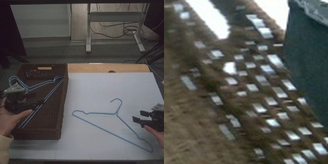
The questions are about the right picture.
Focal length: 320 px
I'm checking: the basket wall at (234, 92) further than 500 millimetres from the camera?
nope
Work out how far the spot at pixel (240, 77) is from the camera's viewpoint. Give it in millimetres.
Looks like 232 millimetres.
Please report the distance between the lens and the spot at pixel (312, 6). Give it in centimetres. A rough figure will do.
Roughly 11 centimetres.
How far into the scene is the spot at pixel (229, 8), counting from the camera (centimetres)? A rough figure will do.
About 21 centimetres.
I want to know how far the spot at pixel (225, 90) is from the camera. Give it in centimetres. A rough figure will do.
Looks like 25 centimetres.
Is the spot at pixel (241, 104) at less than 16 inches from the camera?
yep
